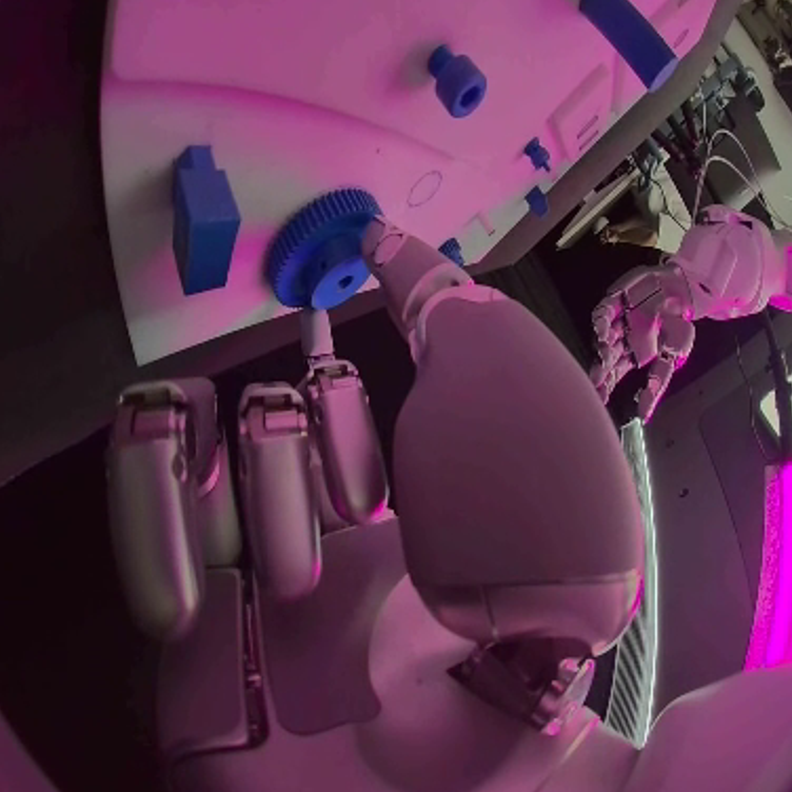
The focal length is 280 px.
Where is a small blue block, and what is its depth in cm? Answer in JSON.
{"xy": [205, 213], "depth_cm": 5.1}
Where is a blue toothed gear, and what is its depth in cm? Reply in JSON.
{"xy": [314, 260], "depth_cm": 11.2}
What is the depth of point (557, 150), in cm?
20.3
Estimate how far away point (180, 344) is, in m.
0.12
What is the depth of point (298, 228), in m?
0.10
